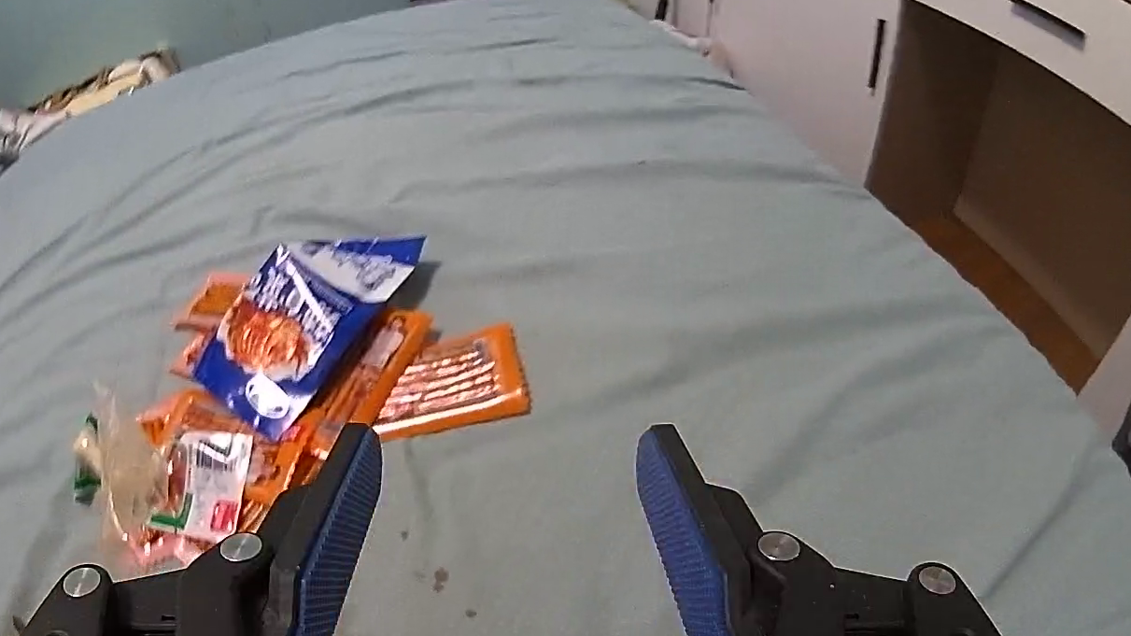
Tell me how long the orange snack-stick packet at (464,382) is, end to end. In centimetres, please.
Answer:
8 cm.
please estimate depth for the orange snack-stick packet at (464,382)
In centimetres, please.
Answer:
33 cm.
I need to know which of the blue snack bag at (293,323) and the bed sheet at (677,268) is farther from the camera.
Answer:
The bed sheet.
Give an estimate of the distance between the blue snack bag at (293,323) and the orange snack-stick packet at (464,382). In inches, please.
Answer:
4 in.
